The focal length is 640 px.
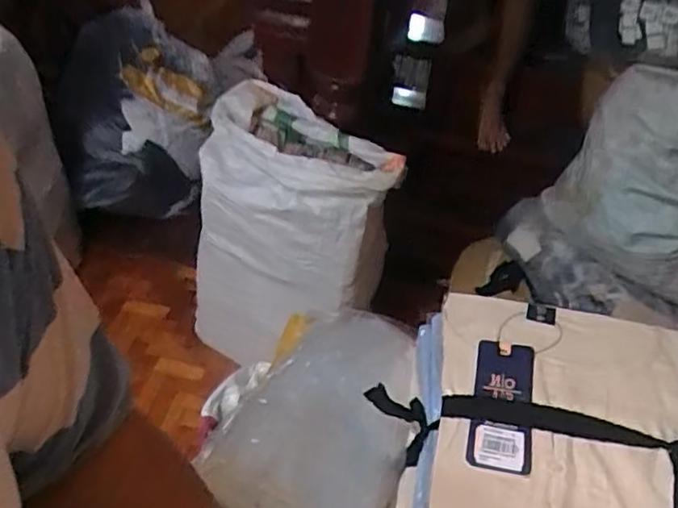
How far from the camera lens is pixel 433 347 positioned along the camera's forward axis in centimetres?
60.5

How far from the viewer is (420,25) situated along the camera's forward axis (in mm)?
2082

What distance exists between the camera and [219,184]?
4.329ft

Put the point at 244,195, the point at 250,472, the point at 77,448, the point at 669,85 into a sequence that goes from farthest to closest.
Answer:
the point at 669,85 → the point at 244,195 → the point at 250,472 → the point at 77,448

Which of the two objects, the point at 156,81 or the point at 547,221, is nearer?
the point at 547,221

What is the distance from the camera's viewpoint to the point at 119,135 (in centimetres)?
180.3

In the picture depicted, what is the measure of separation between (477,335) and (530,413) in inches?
3.35

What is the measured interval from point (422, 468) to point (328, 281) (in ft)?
2.859

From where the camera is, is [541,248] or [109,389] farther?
[541,248]

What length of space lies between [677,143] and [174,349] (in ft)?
4.343

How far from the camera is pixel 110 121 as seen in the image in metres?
1.821

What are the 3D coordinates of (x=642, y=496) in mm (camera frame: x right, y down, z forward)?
(215, 172, 455)

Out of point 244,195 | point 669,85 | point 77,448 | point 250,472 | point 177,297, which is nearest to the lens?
point 77,448

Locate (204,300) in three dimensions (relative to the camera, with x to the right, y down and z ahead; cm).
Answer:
(-35.2, 12.1, 167.5)

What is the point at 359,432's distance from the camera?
603 millimetres

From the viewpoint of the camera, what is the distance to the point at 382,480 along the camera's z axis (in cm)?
58.3

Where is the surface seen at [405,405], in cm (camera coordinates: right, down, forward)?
(6.1, 13.8, 58.5)

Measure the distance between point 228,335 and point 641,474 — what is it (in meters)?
1.308

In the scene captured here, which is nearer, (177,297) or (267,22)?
(267,22)

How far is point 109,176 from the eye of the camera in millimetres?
1842

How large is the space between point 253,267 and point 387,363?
86.1 centimetres

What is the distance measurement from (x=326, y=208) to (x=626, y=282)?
0.697m

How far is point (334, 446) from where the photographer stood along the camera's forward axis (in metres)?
0.598
